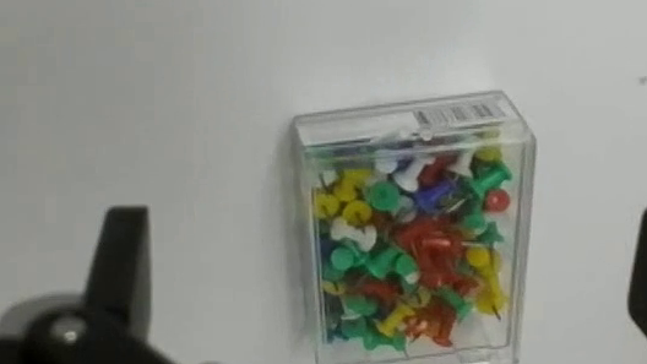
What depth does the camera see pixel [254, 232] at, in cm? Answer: 30.4 cm
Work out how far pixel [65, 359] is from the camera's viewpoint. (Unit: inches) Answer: 4.2 in
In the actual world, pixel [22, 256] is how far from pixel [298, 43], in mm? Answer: 117 mm
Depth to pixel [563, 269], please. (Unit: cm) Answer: 33.9 cm
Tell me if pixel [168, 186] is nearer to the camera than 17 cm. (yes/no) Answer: no
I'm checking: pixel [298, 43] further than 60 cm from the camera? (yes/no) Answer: no
